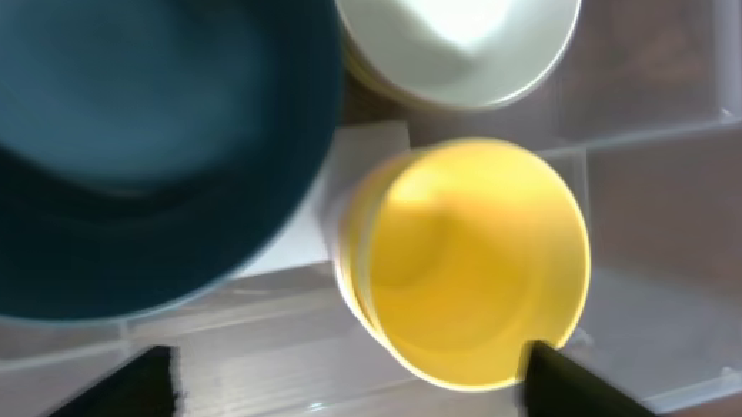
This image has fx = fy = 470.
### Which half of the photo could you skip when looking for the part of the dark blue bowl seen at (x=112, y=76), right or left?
right

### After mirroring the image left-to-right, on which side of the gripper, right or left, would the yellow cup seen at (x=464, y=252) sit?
left

